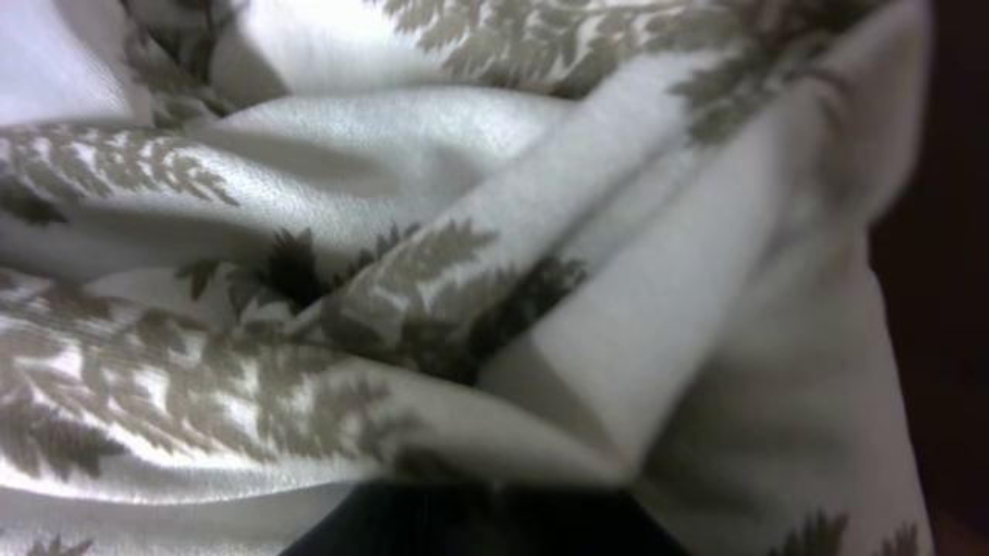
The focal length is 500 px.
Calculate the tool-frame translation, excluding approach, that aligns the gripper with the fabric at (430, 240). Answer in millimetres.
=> Move 10 millimetres to the left and 40 millimetres up.
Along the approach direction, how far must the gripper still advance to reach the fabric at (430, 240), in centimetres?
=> 1.1 centimetres or so.
